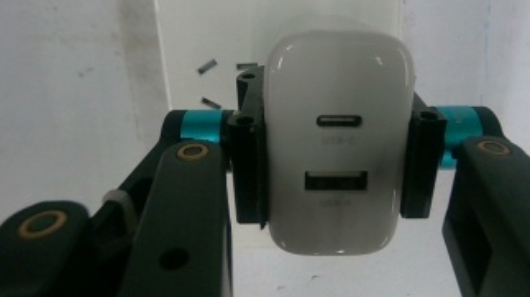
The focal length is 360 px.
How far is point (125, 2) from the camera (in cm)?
15.0
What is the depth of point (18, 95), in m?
0.160
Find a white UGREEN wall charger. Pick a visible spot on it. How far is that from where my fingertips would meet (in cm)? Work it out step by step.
Where the fingertips would meet: at (321, 135), depth ~ 11.2 cm
White UGREEN wall charger: at (338, 71), depth ~ 7.3 cm
Forward = object depth - fingertip depth = 7.3 - 11.2 = -3.9 cm
Right of the fingertips ~ 0.0 cm
Down from the fingertips ~ -1.5 cm
Straight-line distance = sqrt(forward**2 + right**2 + down**2) = sqrt((-3.9)**2 + 0.0**2 + (-1.5)**2) = 4.2 cm
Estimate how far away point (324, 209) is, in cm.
8.2
